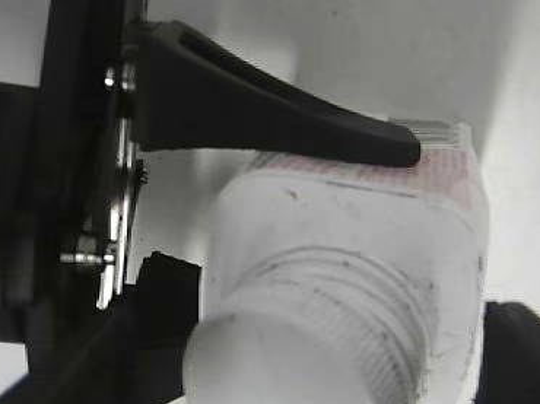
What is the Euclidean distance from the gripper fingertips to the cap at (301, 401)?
8 millimeters.
